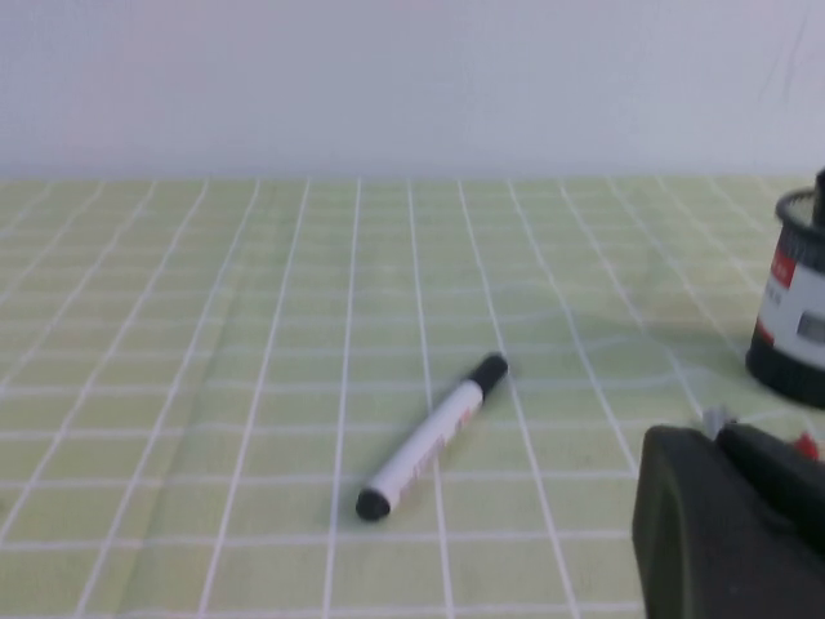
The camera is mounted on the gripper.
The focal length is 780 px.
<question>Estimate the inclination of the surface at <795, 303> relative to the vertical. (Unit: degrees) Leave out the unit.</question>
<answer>0</answer>
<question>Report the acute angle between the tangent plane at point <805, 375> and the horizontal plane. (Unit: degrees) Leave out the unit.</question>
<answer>87</answer>
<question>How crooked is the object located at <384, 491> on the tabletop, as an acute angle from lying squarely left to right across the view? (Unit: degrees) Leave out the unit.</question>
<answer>61</answer>
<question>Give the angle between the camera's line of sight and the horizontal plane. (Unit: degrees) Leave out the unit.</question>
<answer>28</answer>
